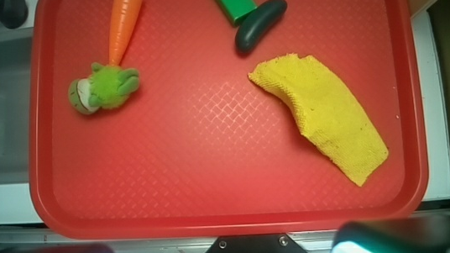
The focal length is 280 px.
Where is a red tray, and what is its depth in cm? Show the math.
Pixel: (228, 202)
Endpoints: (31, 99), (420, 99)
Apparent size = 420 - 31 = 389 px
Physical size ~ 39.5 cm
Depth = focal length * physical size / apparent size = 280 * 39.5 / 389 = 28.4 cm
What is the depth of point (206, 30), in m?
0.285
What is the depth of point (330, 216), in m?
0.269
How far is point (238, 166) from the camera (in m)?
0.277
